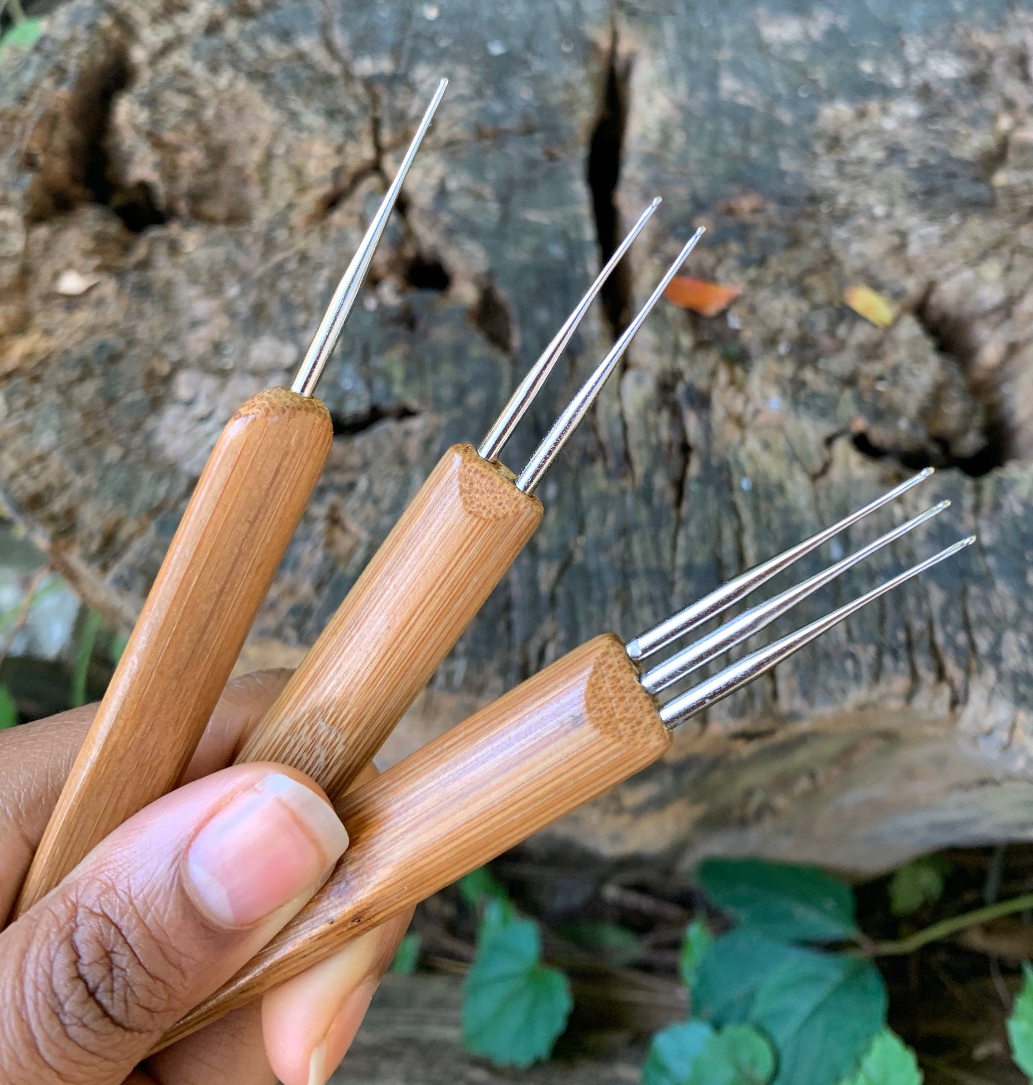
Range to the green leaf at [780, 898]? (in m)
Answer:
Somewhere near 0.24m.
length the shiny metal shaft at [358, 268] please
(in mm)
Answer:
Approximately 37mm.
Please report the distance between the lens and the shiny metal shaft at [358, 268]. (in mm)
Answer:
Depth: 138mm.
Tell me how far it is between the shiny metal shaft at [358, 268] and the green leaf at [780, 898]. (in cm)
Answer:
Somewhere around 15cm.
